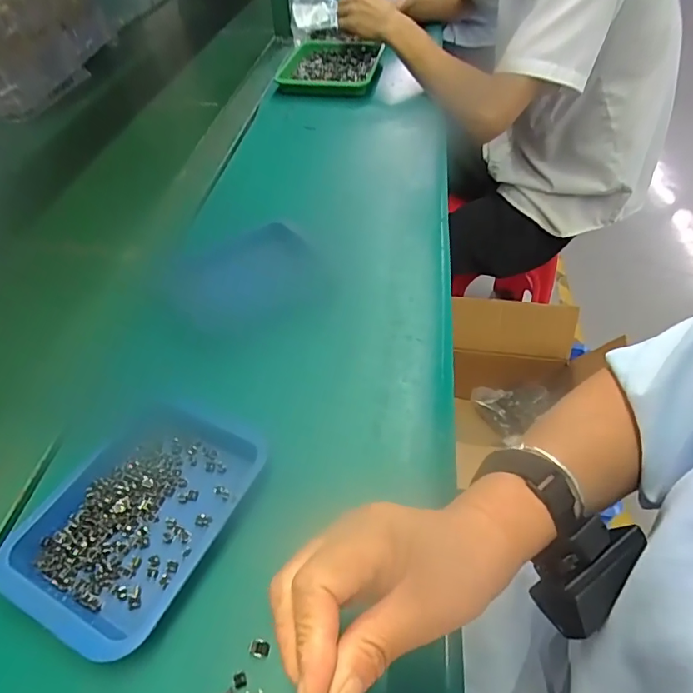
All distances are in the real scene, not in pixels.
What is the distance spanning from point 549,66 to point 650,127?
0.940 feet

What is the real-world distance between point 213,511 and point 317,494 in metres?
0.076

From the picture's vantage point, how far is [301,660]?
6.93 inches

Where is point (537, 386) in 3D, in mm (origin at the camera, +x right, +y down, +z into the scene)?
(469, 99, 1165)

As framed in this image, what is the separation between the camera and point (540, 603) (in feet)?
0.851

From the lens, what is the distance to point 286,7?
983 millimetres

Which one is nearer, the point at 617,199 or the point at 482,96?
the point at 482,96

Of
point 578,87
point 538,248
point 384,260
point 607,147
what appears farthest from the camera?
point 538,248

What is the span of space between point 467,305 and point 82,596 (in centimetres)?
94.8

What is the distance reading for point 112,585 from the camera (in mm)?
295

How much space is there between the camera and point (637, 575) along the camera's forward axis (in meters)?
0.245

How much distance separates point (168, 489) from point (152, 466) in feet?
0.078

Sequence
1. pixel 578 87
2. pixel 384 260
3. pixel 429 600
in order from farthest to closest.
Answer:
pixel 578 87, pixel 384 260, pixel 429 600

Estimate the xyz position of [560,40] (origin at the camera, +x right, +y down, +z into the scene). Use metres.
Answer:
(0.317, -0.452, 0.702)

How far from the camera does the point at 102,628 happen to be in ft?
0.918

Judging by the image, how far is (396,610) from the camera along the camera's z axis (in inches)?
7.69

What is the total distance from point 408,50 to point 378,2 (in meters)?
0.119

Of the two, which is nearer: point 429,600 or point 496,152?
point 429,600

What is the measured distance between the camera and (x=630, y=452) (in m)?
0.295

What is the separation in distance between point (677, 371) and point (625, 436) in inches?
1.94

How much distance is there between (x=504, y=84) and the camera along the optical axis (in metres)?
0.712

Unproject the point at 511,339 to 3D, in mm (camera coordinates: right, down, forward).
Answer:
(385, -17, 1113)
